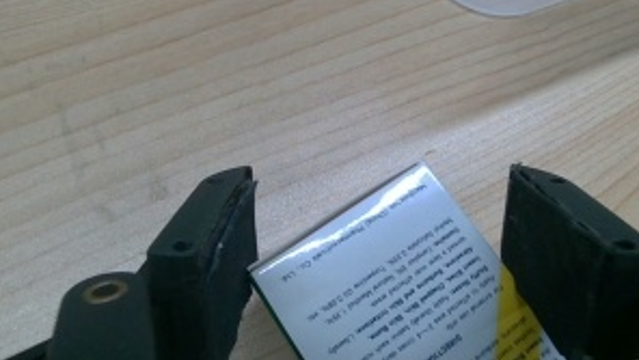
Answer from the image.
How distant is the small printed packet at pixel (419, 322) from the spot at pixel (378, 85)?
Approximately 8.4 centimeters
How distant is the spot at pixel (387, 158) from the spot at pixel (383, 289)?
Approximately 5.4 centimeters
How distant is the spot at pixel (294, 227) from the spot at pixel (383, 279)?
Approximately 4.1 centimeters
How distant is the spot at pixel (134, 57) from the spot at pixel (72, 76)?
Approximately 2.1 centimeters
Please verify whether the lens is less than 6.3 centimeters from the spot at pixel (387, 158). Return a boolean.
False
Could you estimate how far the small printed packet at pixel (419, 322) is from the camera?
Approximately 10.8 centimeters
